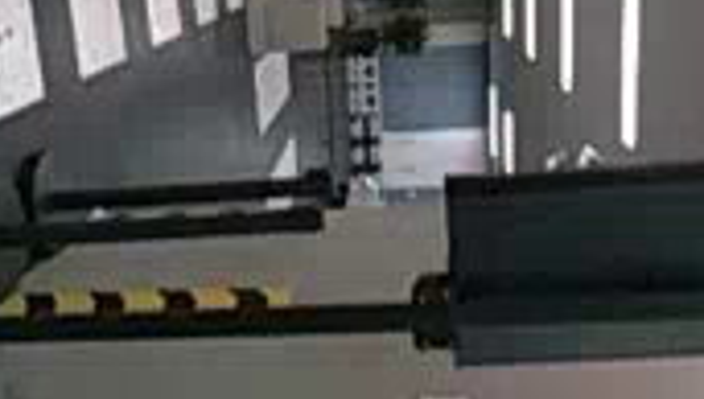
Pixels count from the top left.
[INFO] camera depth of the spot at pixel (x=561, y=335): 149 cm
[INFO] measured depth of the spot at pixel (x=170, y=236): 223 cm
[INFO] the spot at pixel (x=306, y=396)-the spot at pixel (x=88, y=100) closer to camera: The spot at pixel (x=306, y=396)
